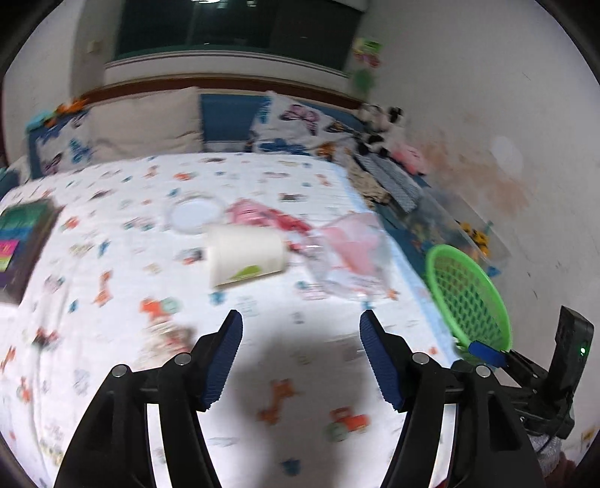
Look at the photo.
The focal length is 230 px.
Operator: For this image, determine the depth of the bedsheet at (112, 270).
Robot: 220 millimeters
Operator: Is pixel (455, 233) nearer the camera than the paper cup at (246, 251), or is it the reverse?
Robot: the paper cup at (246, 251)
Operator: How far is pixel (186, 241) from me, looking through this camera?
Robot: 284 millimeters
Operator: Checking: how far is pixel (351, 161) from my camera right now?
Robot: 1141 millimeters
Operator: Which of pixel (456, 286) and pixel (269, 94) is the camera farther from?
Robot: pixel (269, 94)
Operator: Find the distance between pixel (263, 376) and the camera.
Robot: 194 millimeters
